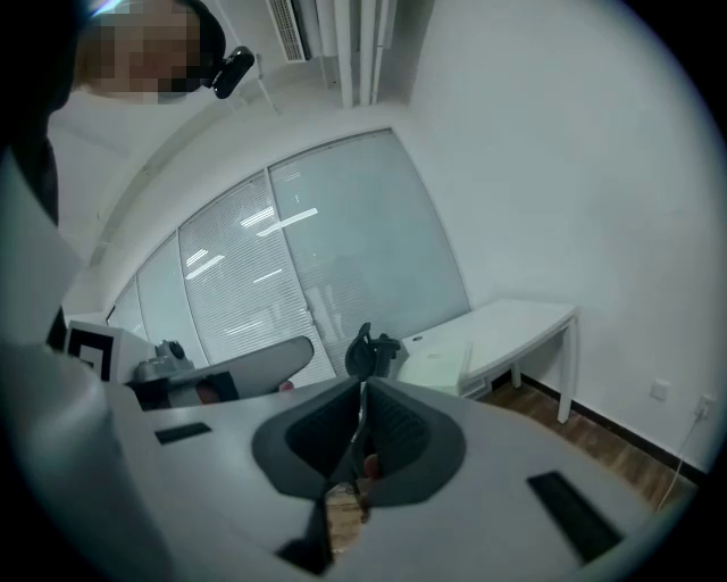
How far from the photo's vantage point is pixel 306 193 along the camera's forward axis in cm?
112.9

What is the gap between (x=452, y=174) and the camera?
1.091 m

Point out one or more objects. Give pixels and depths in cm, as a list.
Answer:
- folder [437,367]: 54.9 cm
- desk [517,324]: 64.7 cm

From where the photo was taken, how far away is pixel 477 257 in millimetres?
1151

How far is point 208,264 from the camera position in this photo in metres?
1.118

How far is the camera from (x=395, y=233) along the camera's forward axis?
115.0 cm

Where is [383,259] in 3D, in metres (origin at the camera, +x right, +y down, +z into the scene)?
(0.124, -0.218, 1.151)

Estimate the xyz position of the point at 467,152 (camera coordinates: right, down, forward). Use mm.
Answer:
(678, -921, 851)

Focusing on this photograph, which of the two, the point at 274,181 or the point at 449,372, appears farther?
the point at 274,181

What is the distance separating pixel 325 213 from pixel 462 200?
1.045 meters

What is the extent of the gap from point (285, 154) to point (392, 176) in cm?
89.4

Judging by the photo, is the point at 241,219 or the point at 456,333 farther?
the point at 241,219

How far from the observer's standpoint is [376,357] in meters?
0.689

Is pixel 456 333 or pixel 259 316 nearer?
pixel 456 333

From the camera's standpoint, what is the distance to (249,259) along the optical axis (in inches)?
44.33

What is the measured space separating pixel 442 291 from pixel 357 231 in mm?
737

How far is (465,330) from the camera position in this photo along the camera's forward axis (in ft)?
2.837

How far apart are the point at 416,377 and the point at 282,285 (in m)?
1.019
